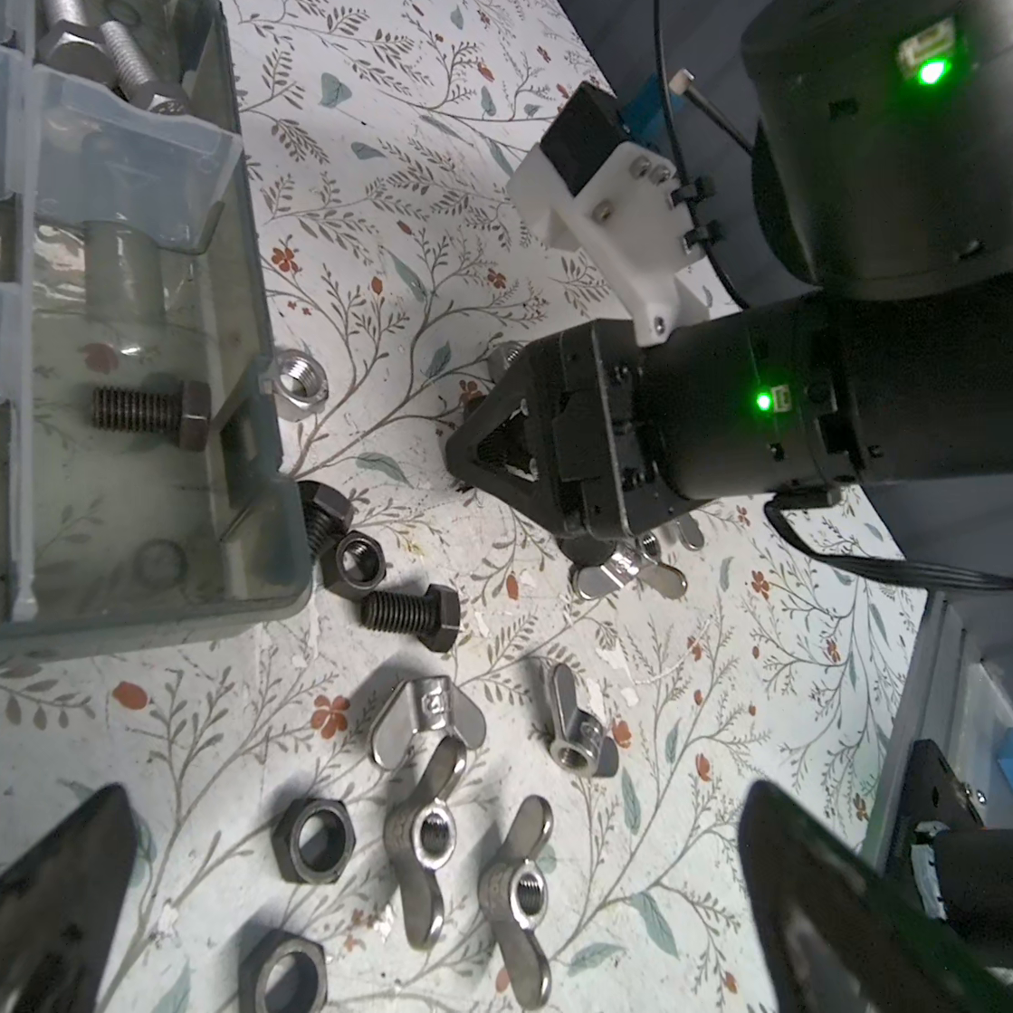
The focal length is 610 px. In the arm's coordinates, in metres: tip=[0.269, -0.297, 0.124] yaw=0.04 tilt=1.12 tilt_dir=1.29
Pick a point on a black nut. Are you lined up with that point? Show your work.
Black nut: at (311, 864)
Spot straight below the gripper: (221, 851)
Offset right in the picture ≈ 0.026 m
Offset up in the picture ≈ -0.003 m
Picture right, in the arm's axes = (cos(yaw), sin(yaw)) = (cos(0.04), sin(0.04)) = (0.999, 0.040)
Picture up, in the arm's axes = (-sin(yaw), cos(yaw)) = (-0.040, 0.999)
Move = offset right * picture right + offset up * picture up = 0.026 * (0.999, 0.040) + (-0.003) * (-0.040, 0.999) = (0.026, -0.002) m
Target = tip + move = (0.269, -0.297) + (0.026, -0.002) = (0.295, -0.299) m
Length of the move = sqrt(0.026^2 + (-0.002)^2) = 0.026 m
Lined up (within 0.02 m)? 0.026 >= 0.02, so no
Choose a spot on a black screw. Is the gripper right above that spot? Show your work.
Black screw: at (124, 411)
Spot straight below the gripper: (221, 851)
Offset right in the picture ≈ -0.056 m
Offset up in the picture ≈ 0.111 m
Picture right, in the arm's axes = (cos(yaw), sin(yaw)) = (cos(0.04), sin(0.04)) = (0.999, 0.040)
Picture up, in the arm's axes = (-sin(yaw), cos(yaw)) = (-0.040, 0.999)
Move = offset right * picture right + offset up * picture up = -0.056 * (0.999, 0.040) + 0.111 * (-0.040, 0.999) = (-0.060, 0.109) m
Target = tip + move = (0.269, -0.297) + (-0.060, 0.109) = (0.209, -0.188) m
Length of the move = sqrt((-0.060)^2 + 0.109^2) = 0.124 m
Lined up (within 0.02 m)? 0.124 >= 0.02, so no
